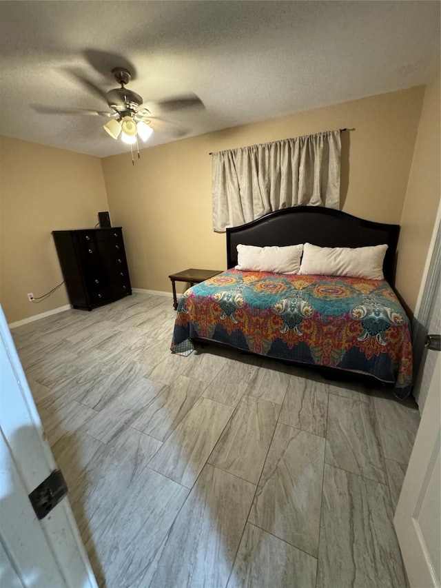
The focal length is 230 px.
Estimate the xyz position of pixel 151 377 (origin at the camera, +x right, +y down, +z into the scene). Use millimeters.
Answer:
(-594, 722, 1970)

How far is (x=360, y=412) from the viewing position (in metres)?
1.51

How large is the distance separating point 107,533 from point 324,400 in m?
1.41

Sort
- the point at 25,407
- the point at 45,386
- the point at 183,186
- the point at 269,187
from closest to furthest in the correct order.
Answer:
the point at 25,407 → the point at 45,386 → the point at 269,187 → the point at 183,186

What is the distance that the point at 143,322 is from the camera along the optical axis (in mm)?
3055

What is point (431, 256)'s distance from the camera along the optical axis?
5.00 feet

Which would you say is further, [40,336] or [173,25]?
[40,336]

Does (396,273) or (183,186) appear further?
(183,186)

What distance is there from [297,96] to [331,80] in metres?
0.33

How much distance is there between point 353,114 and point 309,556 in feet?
11.2

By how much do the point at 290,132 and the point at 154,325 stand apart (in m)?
2.87

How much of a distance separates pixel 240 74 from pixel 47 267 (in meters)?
3.43

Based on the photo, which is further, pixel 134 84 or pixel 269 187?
pixel 269 187

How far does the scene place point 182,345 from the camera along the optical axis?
226cm

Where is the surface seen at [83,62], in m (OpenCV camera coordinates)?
(-0.98, -1.66, 1.63)

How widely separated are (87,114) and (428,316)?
11.6 ft

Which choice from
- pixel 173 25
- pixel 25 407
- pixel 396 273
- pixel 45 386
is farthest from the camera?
pixel 396 273

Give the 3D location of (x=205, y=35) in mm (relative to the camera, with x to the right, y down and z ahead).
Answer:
(-96, -1677, 1477)

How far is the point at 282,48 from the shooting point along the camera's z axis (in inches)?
63.4

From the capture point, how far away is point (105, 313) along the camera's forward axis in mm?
3402

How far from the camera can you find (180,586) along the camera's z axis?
833mm

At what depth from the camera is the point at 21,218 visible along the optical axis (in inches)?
120

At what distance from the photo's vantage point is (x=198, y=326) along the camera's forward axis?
2.16 meters
